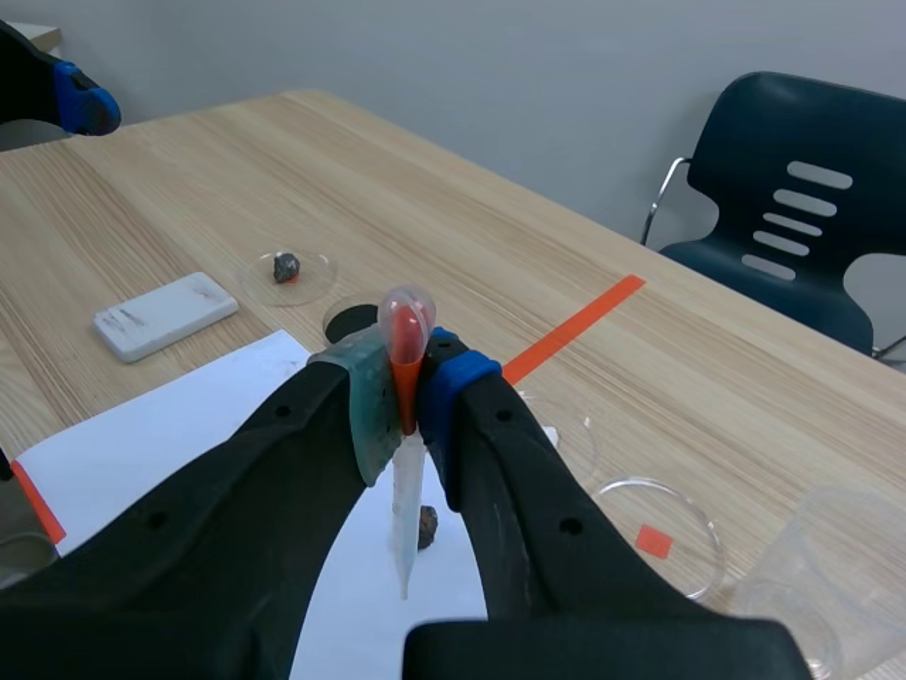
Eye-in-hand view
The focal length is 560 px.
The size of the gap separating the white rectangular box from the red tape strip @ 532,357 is 24 cm.
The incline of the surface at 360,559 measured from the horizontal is 0°.
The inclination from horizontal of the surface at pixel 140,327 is 2°.
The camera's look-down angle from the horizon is 42°.
